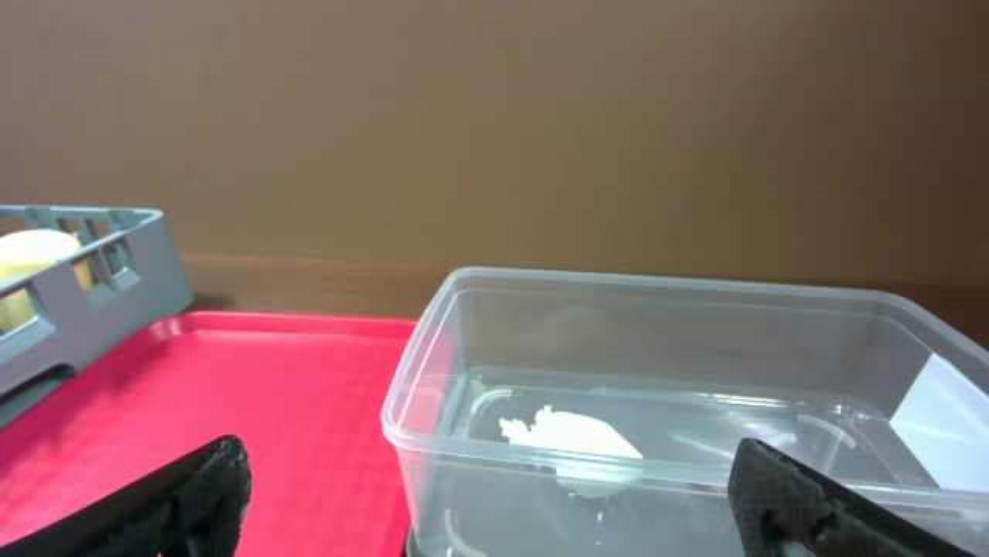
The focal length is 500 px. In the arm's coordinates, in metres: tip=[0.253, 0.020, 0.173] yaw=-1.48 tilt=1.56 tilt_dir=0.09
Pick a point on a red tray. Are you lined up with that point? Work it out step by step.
Red tray: pixel (275, 379)
Where the gripper would land if it went straight down: below the image
Gap right in the image ≈ -0.180 m
Gap up in the image ≈ 0.267 m
Image right, in the arm's axes = (cos(yaw), sin(yaw)) = (cos(-1.48), sin(-1.48)) = (0.091, -0.996)
Image up, in the arm's axes = (-sin(yaw), cos(yaw)) = (0.996, 0.091)
Move = gap right × image right + gap up × image up = -0.180 × (0.091, -0.996) + 0.267 × (0.996, 0.091) = (0.250, 0.204) m
Goal = tip + move = (0.253, 0.020) + (0.250, 0.204) = (0.503, 0.224) m
Distance to move = √(0.250² + 0.204²) = 0.323 m
Lined up (within 0.02 m)? 0.323 ≥ 0.02, so no
